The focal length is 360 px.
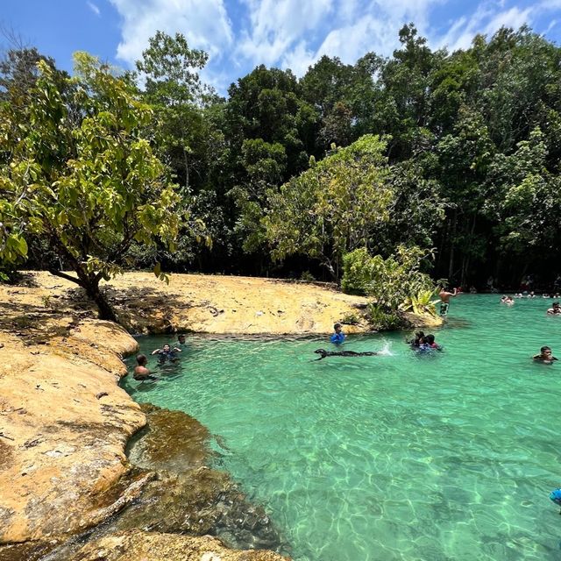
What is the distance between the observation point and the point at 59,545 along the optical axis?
12.6 ft

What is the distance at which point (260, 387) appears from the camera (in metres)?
8.97

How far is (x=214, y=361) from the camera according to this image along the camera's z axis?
1101 centimetres

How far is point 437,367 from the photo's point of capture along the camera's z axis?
10.2 metres

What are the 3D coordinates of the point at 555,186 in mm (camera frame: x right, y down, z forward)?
(18956, -6500, 24828)

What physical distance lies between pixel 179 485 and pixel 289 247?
1807 centimetres

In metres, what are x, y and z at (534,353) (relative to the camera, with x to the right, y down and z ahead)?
(8.11, 2.34, 11.51)

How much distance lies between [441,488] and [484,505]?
547 millimetres

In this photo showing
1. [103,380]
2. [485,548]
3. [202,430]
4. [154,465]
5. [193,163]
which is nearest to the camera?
[485,548]

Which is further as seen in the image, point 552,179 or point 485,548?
point 552,179

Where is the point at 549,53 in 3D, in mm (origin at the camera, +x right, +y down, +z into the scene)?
(23292, -19644, 31203)

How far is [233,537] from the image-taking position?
4289 millimetres

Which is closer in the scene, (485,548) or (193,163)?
(485,548)

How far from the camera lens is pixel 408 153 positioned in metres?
33.1

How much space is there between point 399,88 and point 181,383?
3352cm

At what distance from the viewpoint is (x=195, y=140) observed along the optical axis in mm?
31625

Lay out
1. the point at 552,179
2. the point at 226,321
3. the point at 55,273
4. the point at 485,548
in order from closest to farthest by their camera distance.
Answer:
the point at 485,548, the point at 55,273, the point at 226,321, the point at 552,179

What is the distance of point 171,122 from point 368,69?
75.2 feet

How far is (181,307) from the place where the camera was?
15.7m

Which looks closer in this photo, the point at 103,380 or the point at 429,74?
the point at 103,380

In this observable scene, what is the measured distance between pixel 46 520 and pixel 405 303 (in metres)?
15.4

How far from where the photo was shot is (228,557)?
11.6 feet

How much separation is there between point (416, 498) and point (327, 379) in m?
4.50
